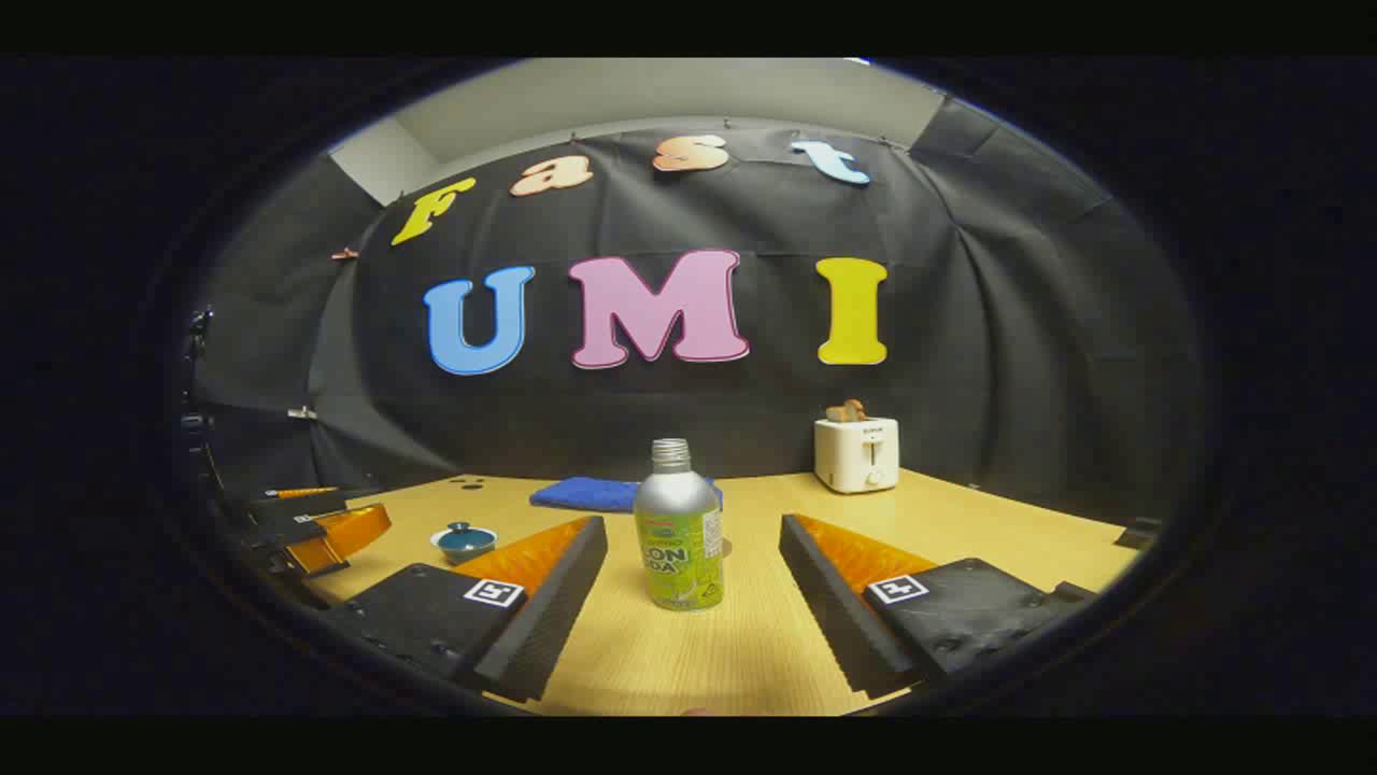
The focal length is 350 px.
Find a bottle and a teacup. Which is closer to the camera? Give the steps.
Bottle: pixel (677, 529), depth ≈ 23.8 cm
Teacup: pixel (466, 541), depth ≈ 31.5 cm
Compare the depths: 23.8 < 31.5
Answer: bottle
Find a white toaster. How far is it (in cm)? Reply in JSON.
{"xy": [856, 452], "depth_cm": 55.2}
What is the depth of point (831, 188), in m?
0.639
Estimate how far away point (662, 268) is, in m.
0.687
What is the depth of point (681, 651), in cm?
20.8
